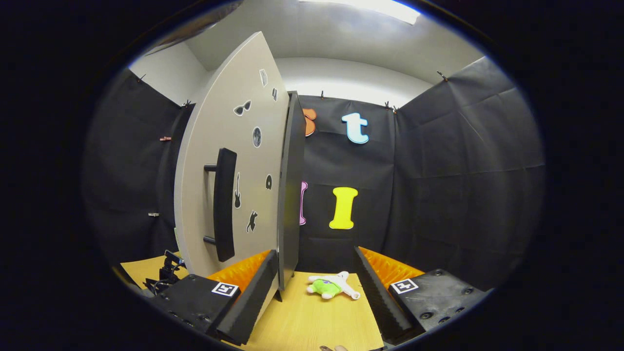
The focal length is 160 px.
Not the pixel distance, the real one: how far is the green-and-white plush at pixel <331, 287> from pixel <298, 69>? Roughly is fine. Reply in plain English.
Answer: About 1.86 m apart.
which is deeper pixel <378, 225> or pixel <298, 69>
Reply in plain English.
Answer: pixel <298, 69>
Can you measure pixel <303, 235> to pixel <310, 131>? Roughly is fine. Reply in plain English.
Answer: Approximately 0.77 m.
